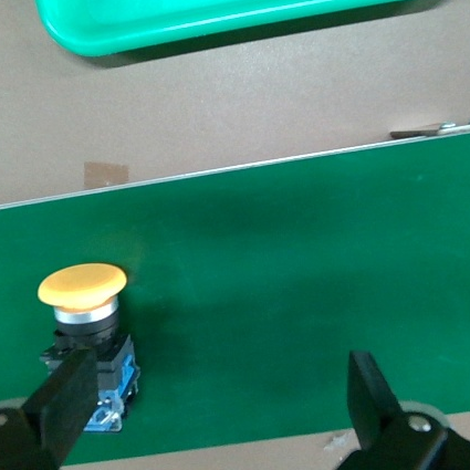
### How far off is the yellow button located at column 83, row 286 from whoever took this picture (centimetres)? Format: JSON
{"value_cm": 20}

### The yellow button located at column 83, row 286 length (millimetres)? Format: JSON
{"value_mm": 38}

